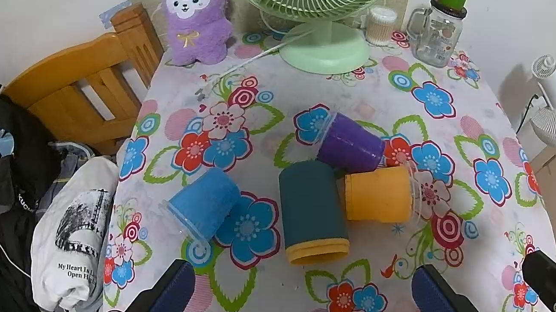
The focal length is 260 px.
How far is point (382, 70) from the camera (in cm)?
44.0
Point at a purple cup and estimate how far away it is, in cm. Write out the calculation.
Location: (350, 148)
Opposite edges: (324, 134), (379, 163)
Size in the image = √((379 - 324)² + (163 - 134)²) = 62 px
True size ≈ 7.3 cm
Distance from the camera = focal length · true size / size in the image = 260 · 7.3 / 62 = 30.6 cm
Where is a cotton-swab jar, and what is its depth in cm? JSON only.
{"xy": [381, 19], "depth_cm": 42.2}
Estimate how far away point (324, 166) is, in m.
0.297
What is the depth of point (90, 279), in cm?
35.6
